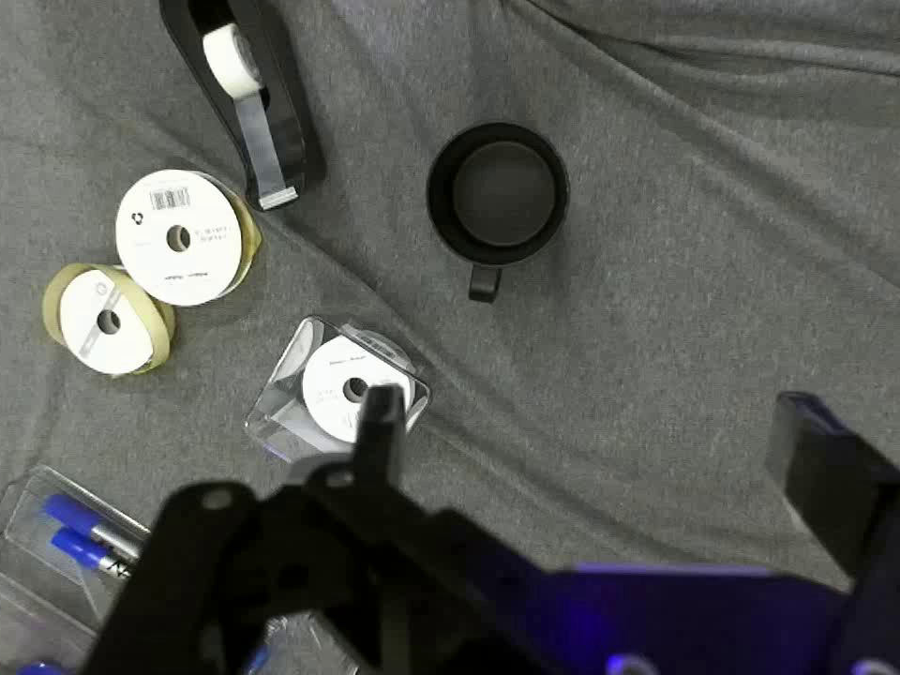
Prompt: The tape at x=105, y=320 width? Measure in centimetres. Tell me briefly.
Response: About 10.7 centimeters across.

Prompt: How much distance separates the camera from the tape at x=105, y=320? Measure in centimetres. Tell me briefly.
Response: About 53.6 centimeters from the camera.

